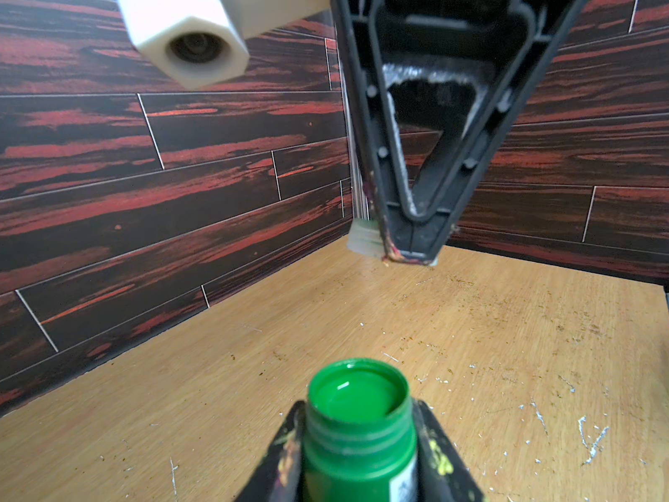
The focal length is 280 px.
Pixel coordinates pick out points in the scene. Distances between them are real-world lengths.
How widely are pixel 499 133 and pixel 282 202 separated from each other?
65.8cm

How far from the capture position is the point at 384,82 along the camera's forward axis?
0.078 meters

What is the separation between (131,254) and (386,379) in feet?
1.838

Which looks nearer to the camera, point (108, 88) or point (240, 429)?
point (240, 429)

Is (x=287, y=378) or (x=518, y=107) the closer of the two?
(x=518, y=107)

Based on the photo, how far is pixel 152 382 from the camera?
431 millimetres

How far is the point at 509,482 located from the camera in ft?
0.800

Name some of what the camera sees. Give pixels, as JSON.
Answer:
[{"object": "paint jar", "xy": [358, 435]}]

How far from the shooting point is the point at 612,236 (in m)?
0.500

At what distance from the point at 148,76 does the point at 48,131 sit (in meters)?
0.152

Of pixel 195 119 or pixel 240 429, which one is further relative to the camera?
pixel 195 119

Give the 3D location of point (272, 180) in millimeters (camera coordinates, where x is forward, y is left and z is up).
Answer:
(674, 143, 156)

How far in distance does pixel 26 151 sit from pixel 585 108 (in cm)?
85.8

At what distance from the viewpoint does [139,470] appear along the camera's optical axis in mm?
317

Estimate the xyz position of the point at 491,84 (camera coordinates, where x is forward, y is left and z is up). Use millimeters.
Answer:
(84, -49, 48)

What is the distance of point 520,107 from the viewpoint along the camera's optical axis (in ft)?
0.246

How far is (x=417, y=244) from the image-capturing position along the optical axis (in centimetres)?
9.0

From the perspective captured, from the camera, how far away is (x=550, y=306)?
440 mm
